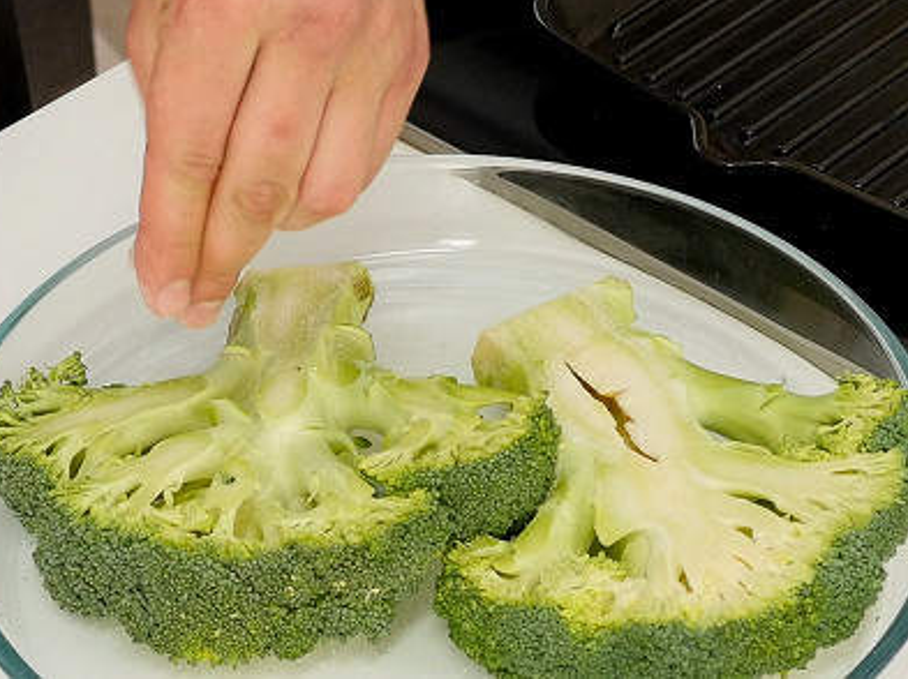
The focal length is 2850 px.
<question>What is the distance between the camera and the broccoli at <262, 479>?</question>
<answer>75.1 centimetres.</answer>
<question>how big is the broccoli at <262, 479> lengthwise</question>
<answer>14.5 centimetres.</answer>
